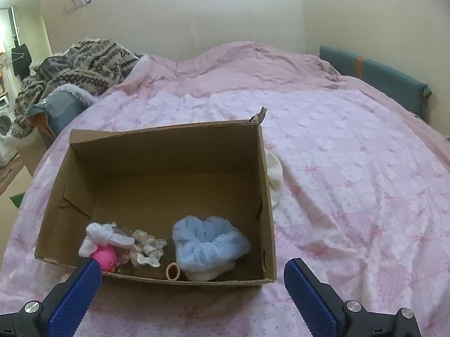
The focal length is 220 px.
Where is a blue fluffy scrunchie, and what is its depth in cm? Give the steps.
Position in the image: (208, 240)
Opposite edges: (194, 215), (223, 273)
Apparent span = sqrt((223 - 194)**2 + (273 - 215)**2) = 65 px
Real span ~ 8.4 cm
Depth = focal length * real span / apparent span = 220 * 8.4 / 65 = 28.4 cm
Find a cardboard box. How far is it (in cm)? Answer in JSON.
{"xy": [160, 150], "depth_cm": 31.1}
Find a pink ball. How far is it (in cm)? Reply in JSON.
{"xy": [104, 257], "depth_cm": 25.8}
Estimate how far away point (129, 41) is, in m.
1.325
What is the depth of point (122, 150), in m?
0.314
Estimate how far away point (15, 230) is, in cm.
36.4
